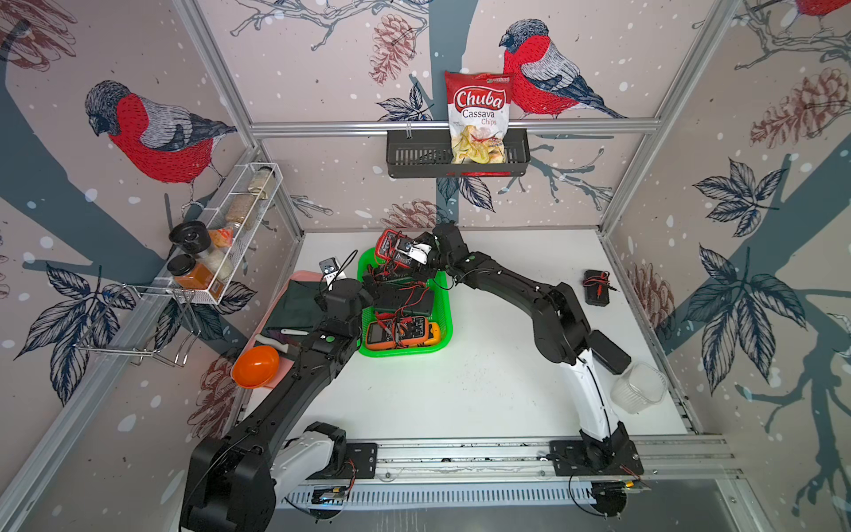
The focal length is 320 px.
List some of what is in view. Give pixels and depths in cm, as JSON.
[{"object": "orange black multimeter", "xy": [401, 331], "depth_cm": 86.5}, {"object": "yellow multimeter", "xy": [434, 338], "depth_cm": 89.3}, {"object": "black face-down multimeter", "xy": [408, 297], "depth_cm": 91.8}, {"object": "small black multimeter", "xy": [596, 282], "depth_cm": 101.8}, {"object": "white wire spice rack", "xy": [249, 188], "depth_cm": 85.2}, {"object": "white handled knife", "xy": [272, 342], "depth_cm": 91.6}]
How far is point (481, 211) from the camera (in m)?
1.24
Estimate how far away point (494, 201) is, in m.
1.22
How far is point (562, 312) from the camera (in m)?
0.64
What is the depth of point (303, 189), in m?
1.15
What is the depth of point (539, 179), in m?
1.15
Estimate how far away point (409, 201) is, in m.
1.20
